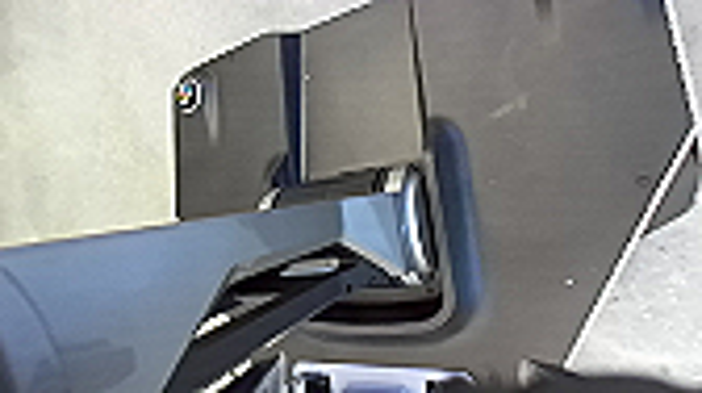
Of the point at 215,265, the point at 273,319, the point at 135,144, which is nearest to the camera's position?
the point at 215,265

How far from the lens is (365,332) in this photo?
39.5cm

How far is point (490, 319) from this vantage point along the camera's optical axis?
363 mm

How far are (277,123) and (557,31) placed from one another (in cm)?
34.8

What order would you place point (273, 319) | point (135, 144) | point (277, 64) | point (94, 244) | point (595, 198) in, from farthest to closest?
point (135, 144) → point (277, 64) → point (595, 198) → point (273, 319) → point (94, 244)

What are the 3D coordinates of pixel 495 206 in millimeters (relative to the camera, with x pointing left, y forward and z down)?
(-143, 373, 10)

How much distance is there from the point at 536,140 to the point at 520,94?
2.00 inches

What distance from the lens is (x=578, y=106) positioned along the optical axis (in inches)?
14.06

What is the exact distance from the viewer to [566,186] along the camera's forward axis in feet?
1.155

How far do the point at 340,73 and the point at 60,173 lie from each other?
1178mm

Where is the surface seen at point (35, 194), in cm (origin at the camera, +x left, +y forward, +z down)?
(109.8, 131.5, -0.7)

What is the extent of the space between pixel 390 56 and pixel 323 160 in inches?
6.51

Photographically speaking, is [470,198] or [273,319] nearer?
[273,319]

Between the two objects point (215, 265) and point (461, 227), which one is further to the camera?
point (461, 227)

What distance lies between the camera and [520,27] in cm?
38.6

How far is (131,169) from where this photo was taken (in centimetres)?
108.6

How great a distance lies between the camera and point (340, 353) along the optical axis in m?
0.447

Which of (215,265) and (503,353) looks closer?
(215,265)

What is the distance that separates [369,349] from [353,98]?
0.322 m

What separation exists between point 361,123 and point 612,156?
0.935ft

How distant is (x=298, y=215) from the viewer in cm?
22.1

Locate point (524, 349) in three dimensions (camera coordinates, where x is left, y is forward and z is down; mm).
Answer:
(-162, 351, 142)

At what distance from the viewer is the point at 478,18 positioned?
0.404 metres
